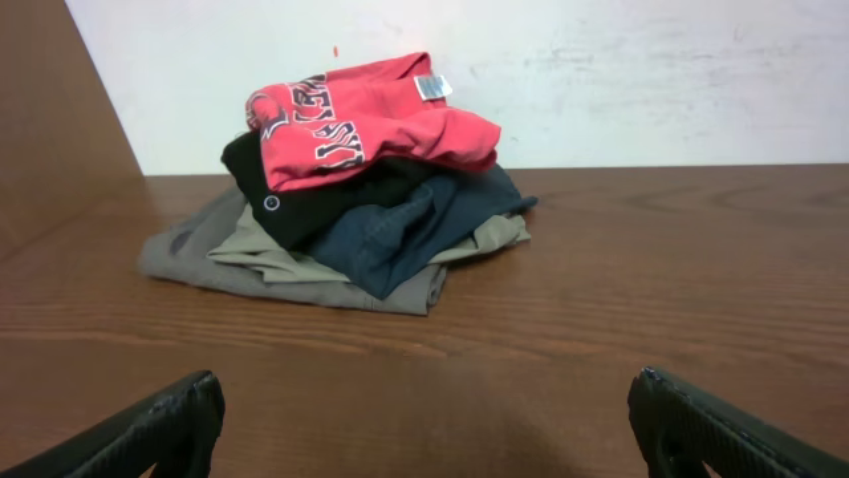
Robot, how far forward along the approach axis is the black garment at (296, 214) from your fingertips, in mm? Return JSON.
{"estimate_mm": 257}
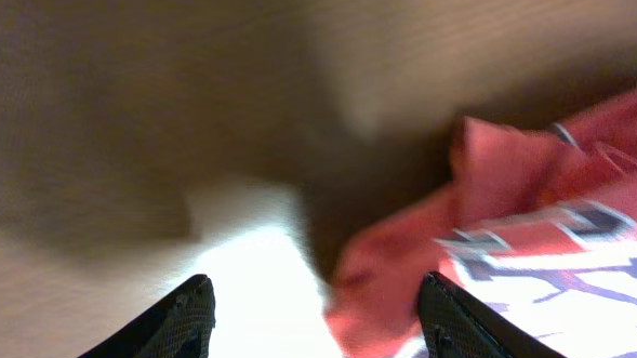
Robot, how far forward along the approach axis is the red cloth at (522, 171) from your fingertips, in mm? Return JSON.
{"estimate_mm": 35}
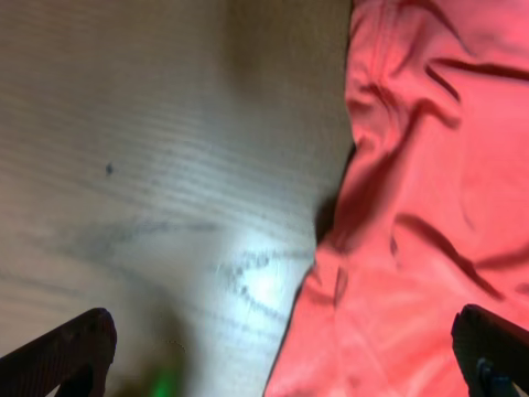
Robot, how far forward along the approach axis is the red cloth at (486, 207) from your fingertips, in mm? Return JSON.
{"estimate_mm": 129}
